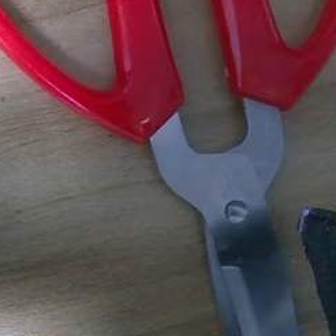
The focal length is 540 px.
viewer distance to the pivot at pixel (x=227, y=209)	11.0 centimetres.
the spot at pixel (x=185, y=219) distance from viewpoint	11.3 centimetres.
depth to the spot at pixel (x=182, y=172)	10.8 centimetres.
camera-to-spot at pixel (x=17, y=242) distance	10.4 centimetres.
